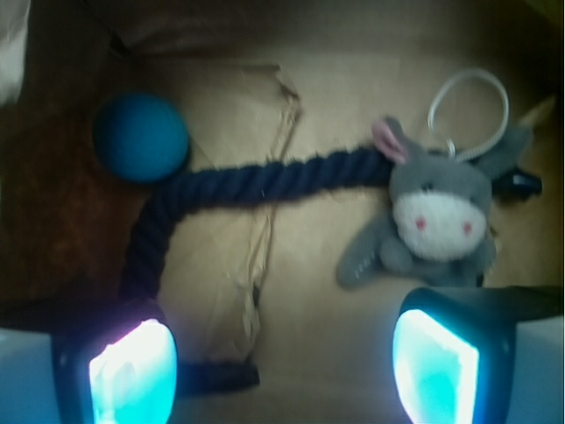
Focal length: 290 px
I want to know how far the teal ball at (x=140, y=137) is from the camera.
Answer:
11.9 centimeters
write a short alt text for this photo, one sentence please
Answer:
a few toys lie on crinkled brown paper, seen from above between two brightly glowing gripper fingers.
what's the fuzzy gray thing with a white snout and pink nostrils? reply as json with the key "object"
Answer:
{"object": "stuffed donkey toy"}
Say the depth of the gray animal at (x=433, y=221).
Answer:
9.8 centimeters
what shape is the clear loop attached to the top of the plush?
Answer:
a round ring
